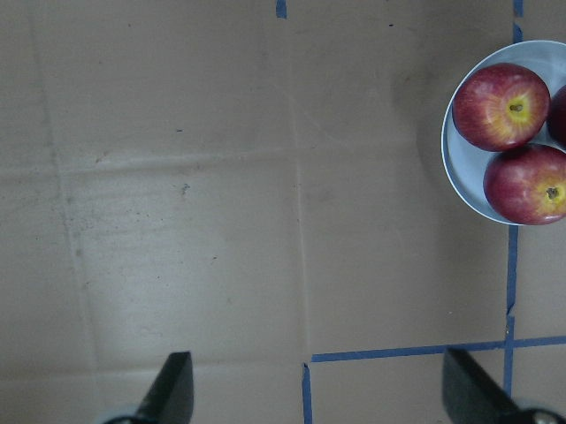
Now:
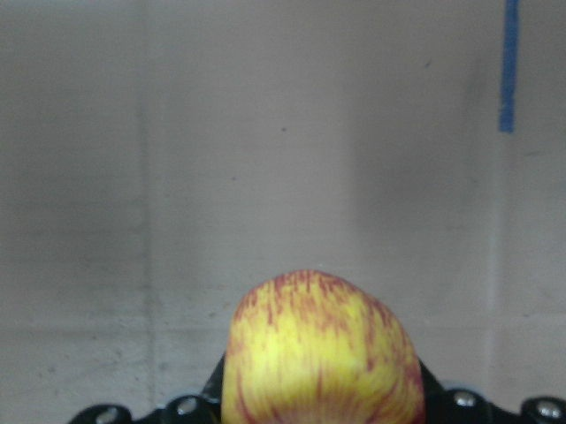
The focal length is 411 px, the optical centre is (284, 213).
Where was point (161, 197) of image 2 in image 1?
[52, 78]
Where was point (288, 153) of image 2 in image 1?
[135, 40]
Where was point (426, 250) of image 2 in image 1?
[239, 103]
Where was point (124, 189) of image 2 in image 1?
[25, 75]
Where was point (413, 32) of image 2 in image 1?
out of view
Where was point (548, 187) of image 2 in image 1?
[318, 51]
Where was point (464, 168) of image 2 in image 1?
[258, 42]
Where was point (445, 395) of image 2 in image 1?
on the gripper
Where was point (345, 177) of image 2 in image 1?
[176, 54]
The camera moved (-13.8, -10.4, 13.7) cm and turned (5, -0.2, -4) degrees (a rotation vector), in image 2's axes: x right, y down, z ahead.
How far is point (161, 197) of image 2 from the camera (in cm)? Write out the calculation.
Match in image 1: (52, 78)
Lens distortion: small
With the camera's turn undone = (52, 78) rotated by (-5, 0.2, 4) degrees = (68, 102)
Disparity in y = 102 − 197 = -95 px
Pixels from centre = 102 − 213 = -111 px
Depth = (focal length × move down − pixels from centre × move ahead) ÷ disparity = (411 × (-10.4) − (-111) × 13.7) ÷ (-95) = (-4274.4 − (-1520.7)) ÷ (-95) = -2753.7 ÷ (-95) = 29.0 cm
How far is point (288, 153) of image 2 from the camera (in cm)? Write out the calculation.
Match in image 1: (135, 40)
Lens distortion: small
With the camera's turn undone = (135, 40) rotated by (-5, 0.2, 4) degrees = (152, 72)
Disparity in x = 152 − 288 = -136 px
Pixels from centre = 152 − 284 = -132 px
Depth = (focal length × move right − pixels from centre × move ahead) ÷ disparity = (411 × (-13.8) − (-132) × 13.7) ÷ (-136) = (-5671.8 − (-1808.4)) ÷ (-136) = -3863.4 ÷ (-136) = 28.4 cm
